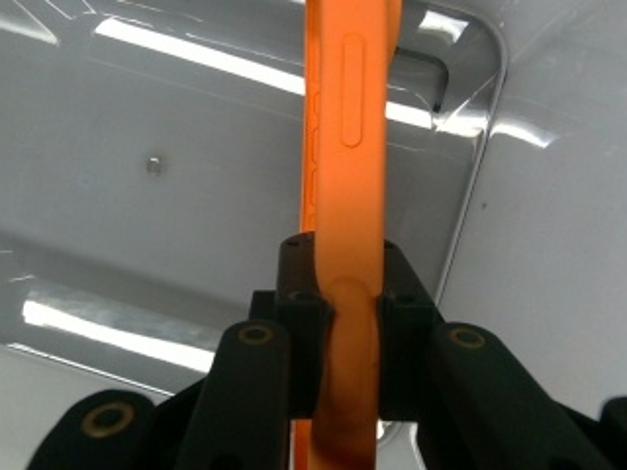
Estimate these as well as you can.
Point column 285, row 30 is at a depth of 6.0 inches.
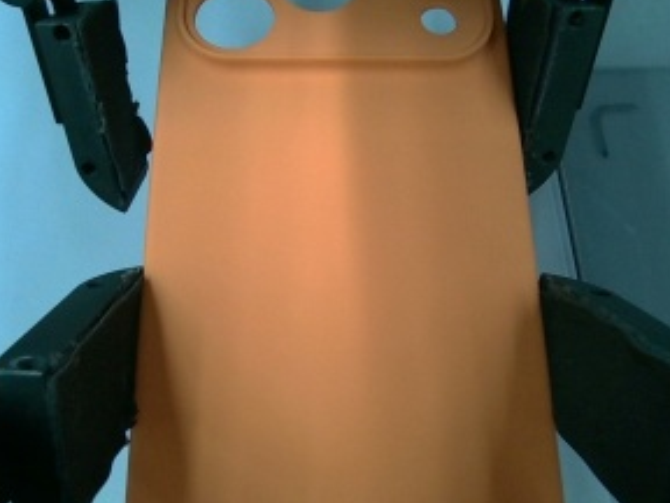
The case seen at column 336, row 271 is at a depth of 3.3 inches.
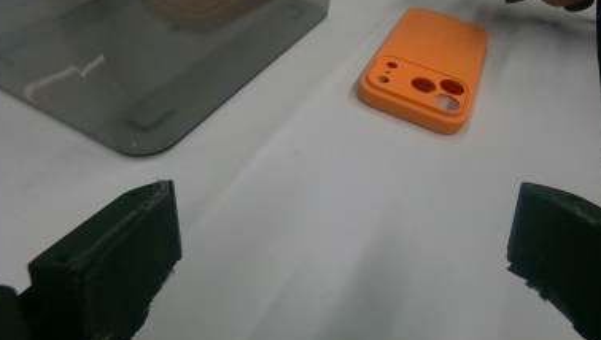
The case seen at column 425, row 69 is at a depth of 9.5 inches.
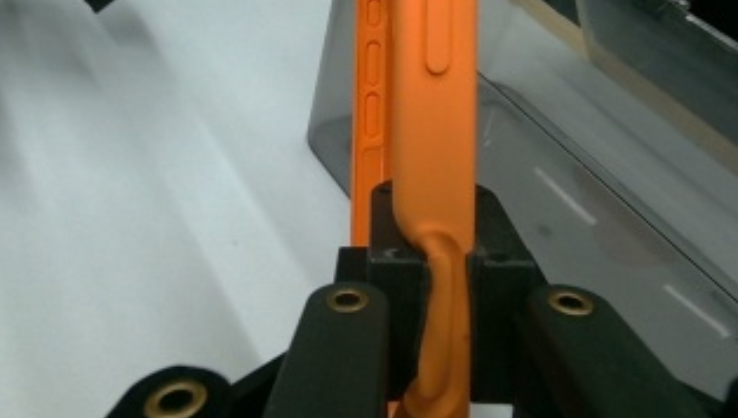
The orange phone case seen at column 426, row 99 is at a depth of 2.9 inches.
